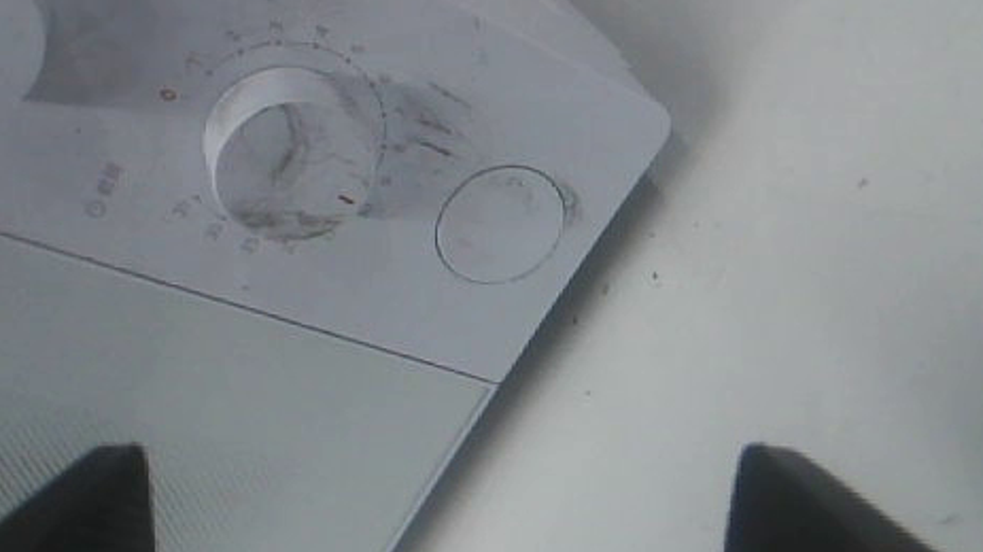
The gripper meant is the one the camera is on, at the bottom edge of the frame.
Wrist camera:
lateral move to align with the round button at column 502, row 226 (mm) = right 20
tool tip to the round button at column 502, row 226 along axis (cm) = 16.0
